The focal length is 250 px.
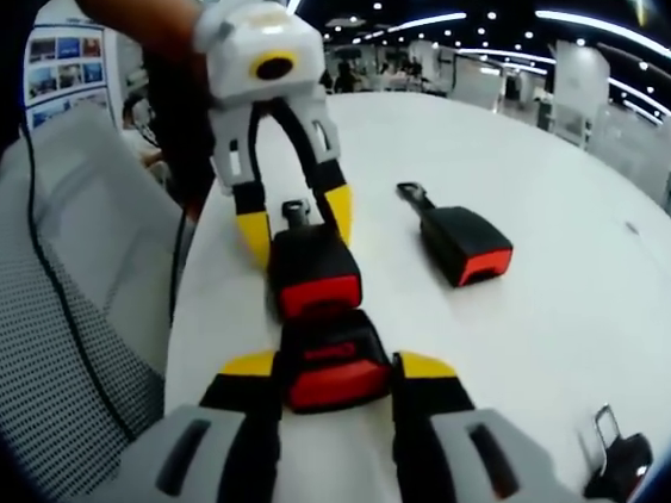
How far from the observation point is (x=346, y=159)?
0.366m

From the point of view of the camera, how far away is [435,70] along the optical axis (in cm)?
407.1

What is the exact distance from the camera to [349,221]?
0.633 ft

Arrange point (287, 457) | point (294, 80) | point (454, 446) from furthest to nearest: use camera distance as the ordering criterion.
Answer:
point (294, 80) > point (287, 457) > point (454, 446)

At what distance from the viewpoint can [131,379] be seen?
0.109 meters

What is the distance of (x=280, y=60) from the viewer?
0.108 metres

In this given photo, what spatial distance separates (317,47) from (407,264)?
16.2 centimetres

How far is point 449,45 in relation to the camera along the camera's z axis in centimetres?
362.8

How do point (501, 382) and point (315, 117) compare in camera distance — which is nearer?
point (501, 382)

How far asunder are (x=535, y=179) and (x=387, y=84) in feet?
17.769

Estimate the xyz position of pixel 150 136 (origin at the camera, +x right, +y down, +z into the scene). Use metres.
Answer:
(-0.791, -0.493, 0.788)

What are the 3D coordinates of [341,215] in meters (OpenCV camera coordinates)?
(0.005, -0.027, 0.190)

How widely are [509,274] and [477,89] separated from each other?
569.4cm

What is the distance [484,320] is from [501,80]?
19.384ft

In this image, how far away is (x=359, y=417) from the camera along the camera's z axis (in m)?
0.106

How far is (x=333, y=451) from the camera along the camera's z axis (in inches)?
3.63

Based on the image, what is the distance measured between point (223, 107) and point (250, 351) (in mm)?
163

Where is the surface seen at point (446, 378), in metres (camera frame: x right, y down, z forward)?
(0.043, 0.049, 0.083)

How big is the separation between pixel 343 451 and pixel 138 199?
0.256 m

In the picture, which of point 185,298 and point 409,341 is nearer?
point 409,341

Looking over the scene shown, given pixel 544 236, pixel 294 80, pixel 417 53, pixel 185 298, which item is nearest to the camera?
pixel 294 80

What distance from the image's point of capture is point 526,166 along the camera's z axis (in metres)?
0.360

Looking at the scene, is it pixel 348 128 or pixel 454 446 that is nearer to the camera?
pixel 454 446
